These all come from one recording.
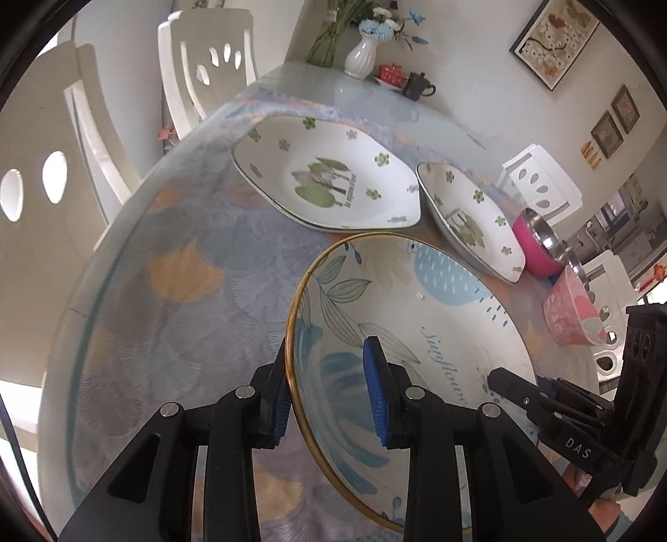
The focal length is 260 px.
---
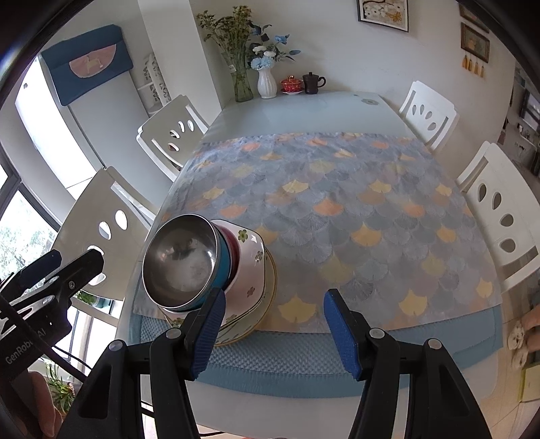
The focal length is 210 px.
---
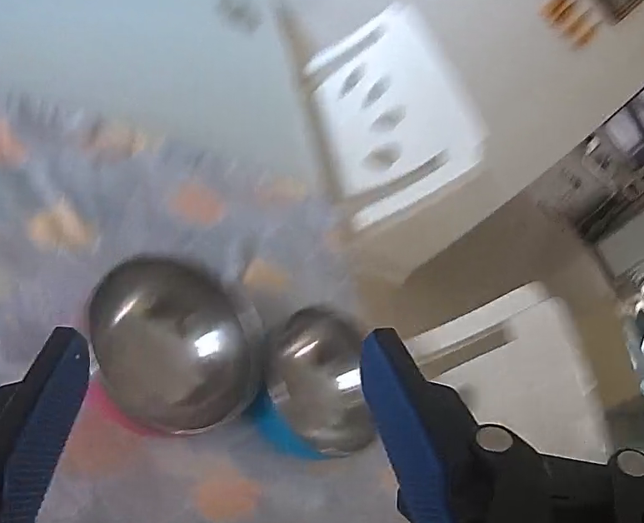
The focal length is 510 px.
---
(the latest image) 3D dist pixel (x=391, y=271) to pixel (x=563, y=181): 277cm.
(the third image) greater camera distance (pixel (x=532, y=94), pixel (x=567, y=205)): Pixel (x=567, y=205).
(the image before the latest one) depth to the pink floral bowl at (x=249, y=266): 31cm.
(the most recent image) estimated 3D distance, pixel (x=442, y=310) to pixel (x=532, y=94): 132cm.
